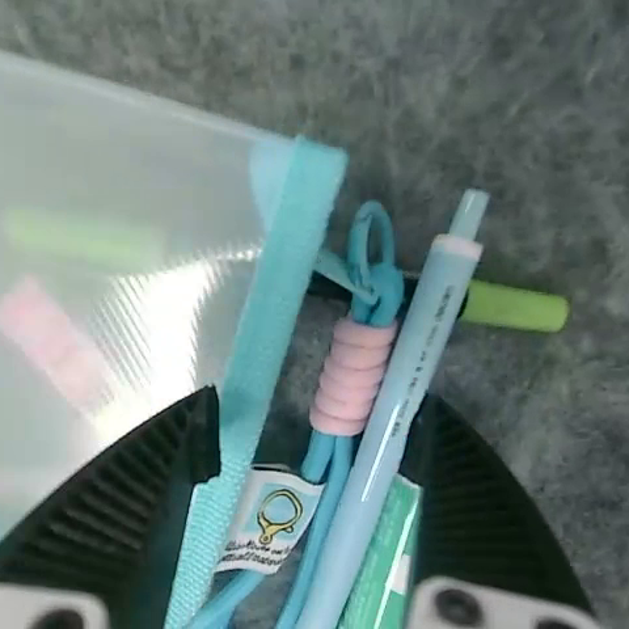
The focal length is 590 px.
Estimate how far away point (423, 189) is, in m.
0.151
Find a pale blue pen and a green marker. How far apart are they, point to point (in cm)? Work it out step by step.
Pale blue pen: pixel (414, 355), depth ≈ 14.4 cm
Green marker: pixel (510, 309), depth ≈ 15.0 cm
Difference across the image ≈ 2.8 cm
Depth difference = 15.0 - 14.4 = 0.6 cm
Distance = sqrt(difference across the image^2 + depth difference^2) = sqrt(2.8^2 + 0.6^2) = 2.9 cm
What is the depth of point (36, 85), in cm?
15.3
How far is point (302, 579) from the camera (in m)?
0.169
